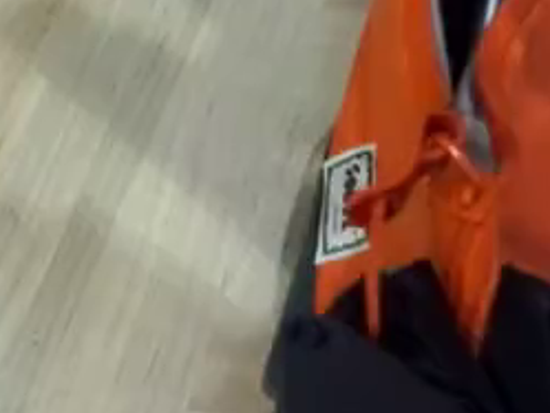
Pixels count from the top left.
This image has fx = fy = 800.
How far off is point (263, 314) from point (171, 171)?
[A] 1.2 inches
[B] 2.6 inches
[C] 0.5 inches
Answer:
[B]
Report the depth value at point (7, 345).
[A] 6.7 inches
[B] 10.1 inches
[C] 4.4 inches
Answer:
[B]
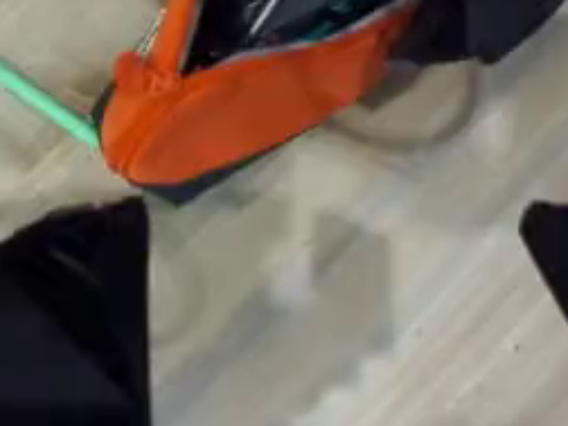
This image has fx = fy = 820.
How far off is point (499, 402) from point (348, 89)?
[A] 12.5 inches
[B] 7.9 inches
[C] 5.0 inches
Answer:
[B]
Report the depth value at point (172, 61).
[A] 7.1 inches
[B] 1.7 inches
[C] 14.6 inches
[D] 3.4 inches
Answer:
[C]
